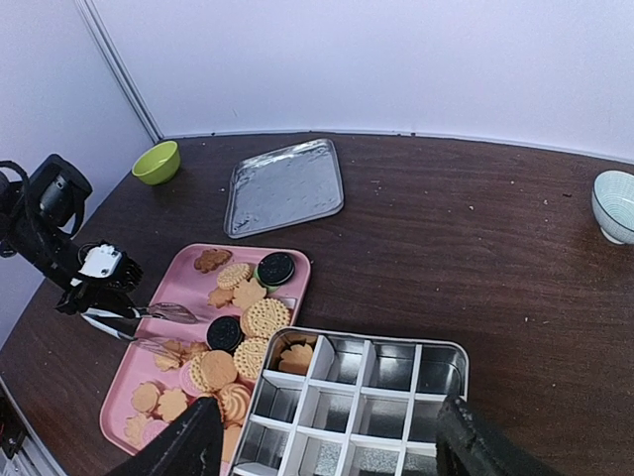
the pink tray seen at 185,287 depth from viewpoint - 441 mm.
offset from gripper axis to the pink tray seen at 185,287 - Left by 194 mm, down by 156 mm.
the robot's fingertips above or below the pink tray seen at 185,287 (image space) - Below.
